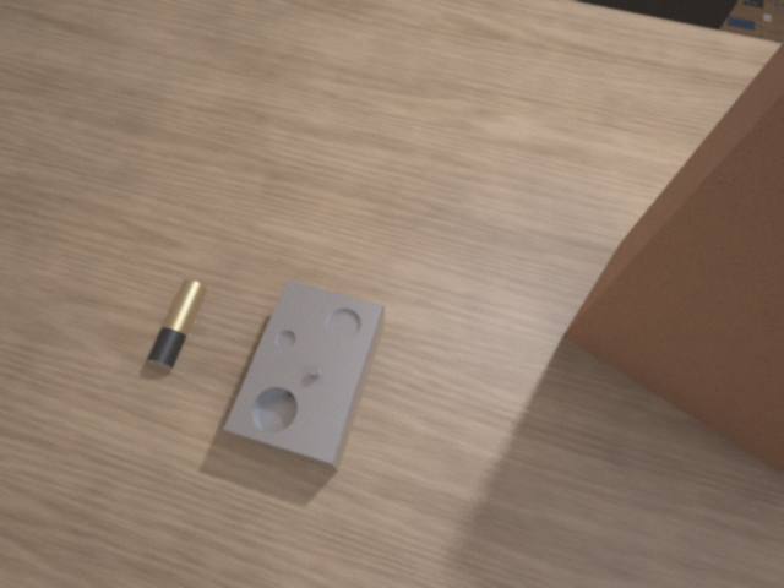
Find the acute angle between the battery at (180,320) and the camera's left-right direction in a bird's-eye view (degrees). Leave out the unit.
76

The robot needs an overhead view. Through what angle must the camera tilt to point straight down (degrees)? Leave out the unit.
25

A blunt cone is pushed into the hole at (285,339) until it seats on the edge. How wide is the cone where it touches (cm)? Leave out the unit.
1.0

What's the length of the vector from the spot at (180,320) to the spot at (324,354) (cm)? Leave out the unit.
8.9

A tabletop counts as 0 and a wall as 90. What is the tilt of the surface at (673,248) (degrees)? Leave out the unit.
90

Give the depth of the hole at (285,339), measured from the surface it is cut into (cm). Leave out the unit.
0.4

